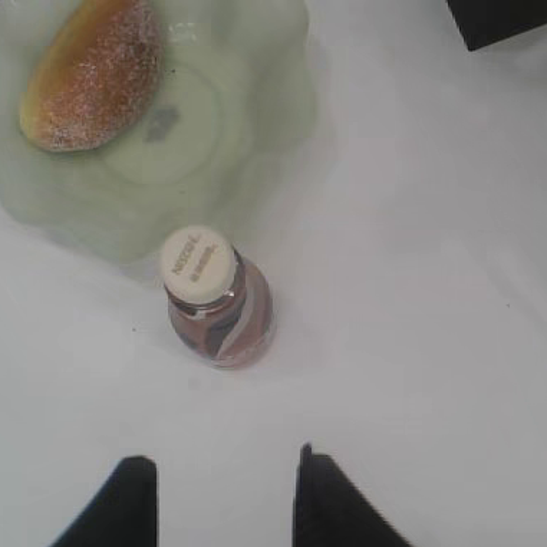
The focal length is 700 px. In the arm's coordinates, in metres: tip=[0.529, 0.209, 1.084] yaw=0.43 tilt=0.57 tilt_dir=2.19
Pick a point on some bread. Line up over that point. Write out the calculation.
Bread: at (94, 82)
Going straight down, the gripper lands at: (278, 469)
Offset right in the picture ≈ -0.108 m
Offset up in the picture ≈ 0.229 m
Picture right, in the arm's axes = (cos(yaw), sin(yaw)) = (cos(0.43), sin(0.43)) = (0.909, 0.417)
Picture up, in the arm's axes = (-sin(yaw), cos(yaw)) = (-0.417, 0.909)
Move = offset right × picture right + offset up × picture up = -0.108 × (0.909, 0.417) + 0.229 × (-0.417, 0.909) = (-0.194, 0.163) m
Goal = tip + move = (0.529, 0.209) + (-0.194, 0.163) = (0.335, 0.372) m
Distance to move = √((-0.194)² + 0.163²) = 0.253 m
Lined up to begin with (within 0.02 m)? 0.253 ≥ 0.02, so no
